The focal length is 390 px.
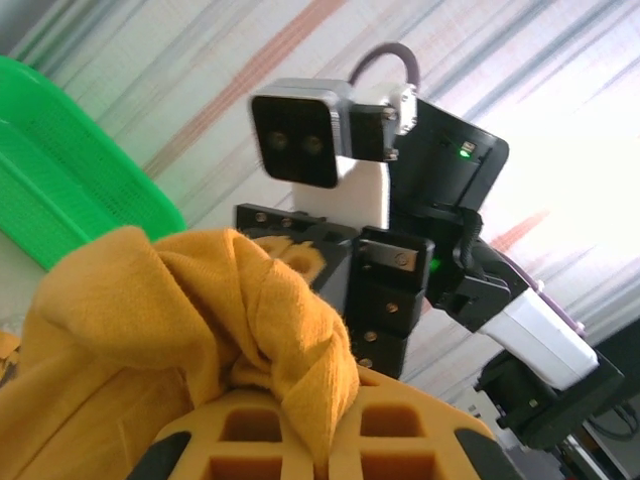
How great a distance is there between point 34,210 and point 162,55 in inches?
13.36

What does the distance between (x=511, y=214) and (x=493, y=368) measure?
367 millimetres

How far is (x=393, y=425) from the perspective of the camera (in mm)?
72

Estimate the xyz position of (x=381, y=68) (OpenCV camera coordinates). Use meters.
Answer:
(0.103, -0.288, 0.657)

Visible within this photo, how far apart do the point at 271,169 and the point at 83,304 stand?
126mm

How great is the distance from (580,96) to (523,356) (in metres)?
0.535

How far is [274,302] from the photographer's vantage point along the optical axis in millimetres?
70

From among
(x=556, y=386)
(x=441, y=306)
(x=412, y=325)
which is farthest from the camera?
(x=556, y=386)

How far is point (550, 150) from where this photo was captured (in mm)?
698

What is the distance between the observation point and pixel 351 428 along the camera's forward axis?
0.213ft

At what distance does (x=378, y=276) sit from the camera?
18.3 centimetres

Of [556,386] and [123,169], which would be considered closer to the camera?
[556,386]

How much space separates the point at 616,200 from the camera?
724 millimetres

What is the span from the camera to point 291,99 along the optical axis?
15.8 cm

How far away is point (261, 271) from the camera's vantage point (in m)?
0.074

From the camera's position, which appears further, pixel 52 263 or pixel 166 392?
pixel 52 263

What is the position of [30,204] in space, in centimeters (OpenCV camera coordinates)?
(-33.8, -4.2, 45.0)
